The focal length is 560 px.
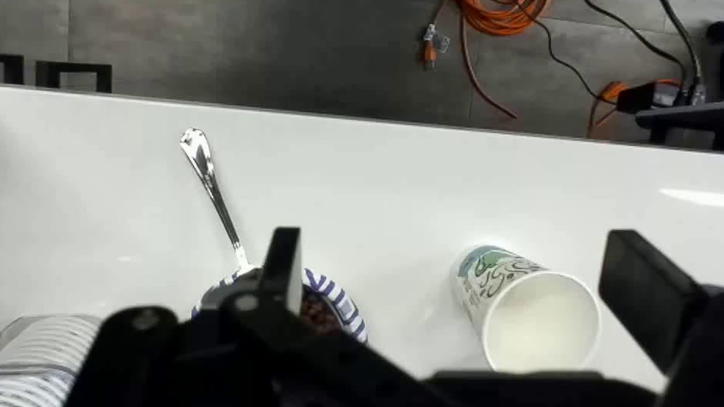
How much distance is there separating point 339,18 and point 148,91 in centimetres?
48.6

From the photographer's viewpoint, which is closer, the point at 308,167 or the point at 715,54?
the point at 308,167

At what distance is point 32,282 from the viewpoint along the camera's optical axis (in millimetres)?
456

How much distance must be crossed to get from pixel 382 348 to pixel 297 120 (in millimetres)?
218

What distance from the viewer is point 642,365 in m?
0.561

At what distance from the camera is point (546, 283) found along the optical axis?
428 millimetres

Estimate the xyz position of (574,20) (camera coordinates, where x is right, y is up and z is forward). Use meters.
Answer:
(0.536, 0.464, 1.431)

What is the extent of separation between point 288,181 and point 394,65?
3.207 ft

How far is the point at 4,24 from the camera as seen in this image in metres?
1.238

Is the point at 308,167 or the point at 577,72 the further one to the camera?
the point at 577,72

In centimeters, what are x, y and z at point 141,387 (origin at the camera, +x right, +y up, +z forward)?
(-3.5, -2.9, 9.0)

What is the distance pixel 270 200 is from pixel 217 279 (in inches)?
3.20

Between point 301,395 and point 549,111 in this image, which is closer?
point 301,395

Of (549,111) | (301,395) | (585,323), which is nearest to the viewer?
(301,395)

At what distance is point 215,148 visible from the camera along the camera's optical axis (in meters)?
0.454

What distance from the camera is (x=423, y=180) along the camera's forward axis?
48.6 cm

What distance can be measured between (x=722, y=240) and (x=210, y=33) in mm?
1121

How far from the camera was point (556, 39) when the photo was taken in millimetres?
1434

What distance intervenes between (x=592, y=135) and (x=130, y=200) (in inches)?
52.98

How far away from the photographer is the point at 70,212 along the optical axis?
0.447 m

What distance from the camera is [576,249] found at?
0.522 metres

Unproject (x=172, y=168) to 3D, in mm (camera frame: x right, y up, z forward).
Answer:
(-154, 28, 452)

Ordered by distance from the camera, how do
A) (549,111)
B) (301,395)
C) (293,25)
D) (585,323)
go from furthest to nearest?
(549,111) → (293,25) → (585,323) → (301,395)
